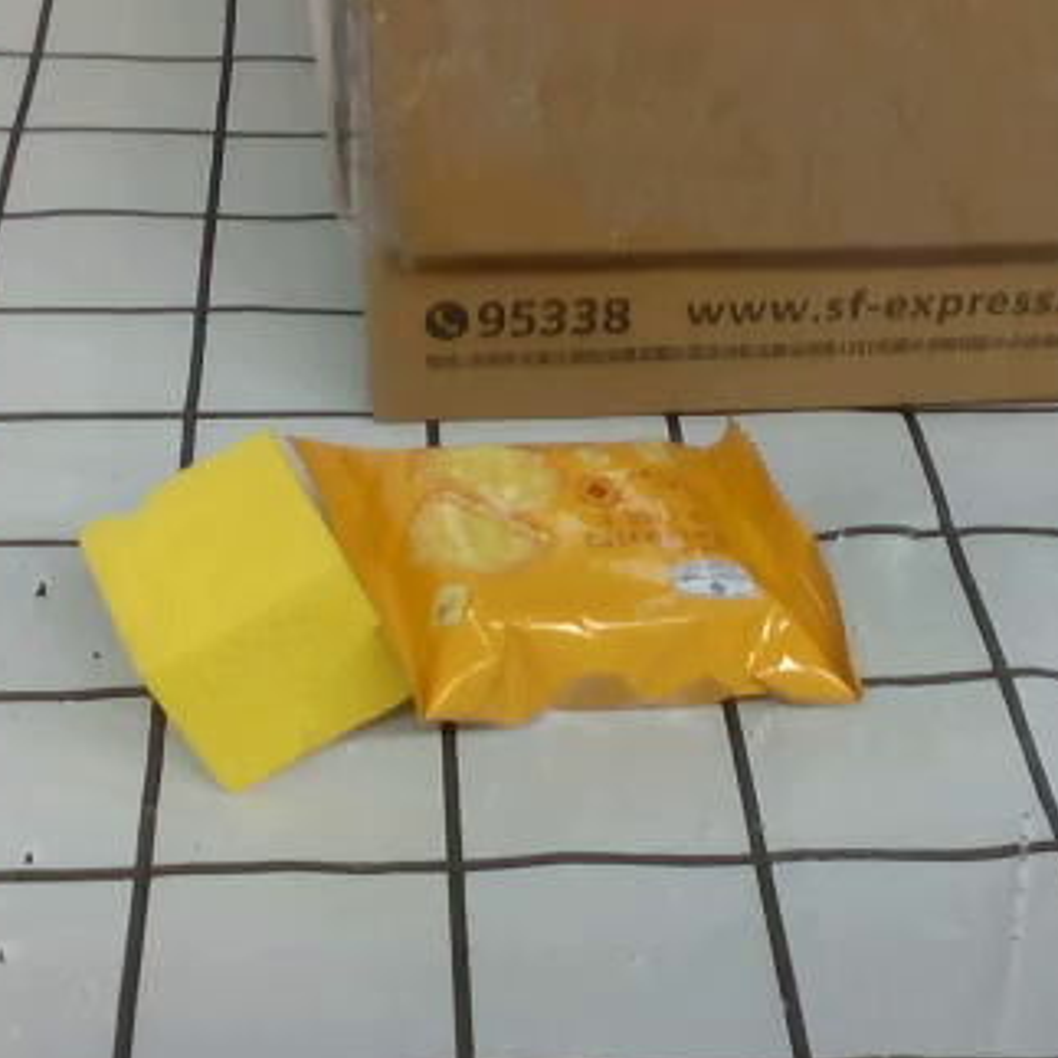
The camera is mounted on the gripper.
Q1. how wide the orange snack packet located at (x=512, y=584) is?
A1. A gripper closing on the orange snack packet located at (x=512, y=584) needs an opening of about 2 inches.

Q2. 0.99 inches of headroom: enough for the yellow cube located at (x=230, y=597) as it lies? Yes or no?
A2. No

